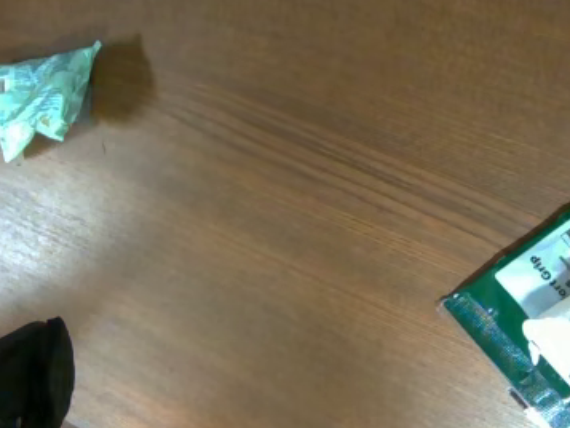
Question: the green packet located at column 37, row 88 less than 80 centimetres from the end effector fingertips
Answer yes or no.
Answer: yes

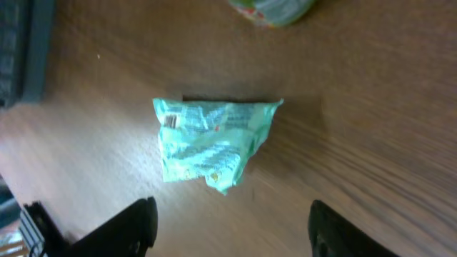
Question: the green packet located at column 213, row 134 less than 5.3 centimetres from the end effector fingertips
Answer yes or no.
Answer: no

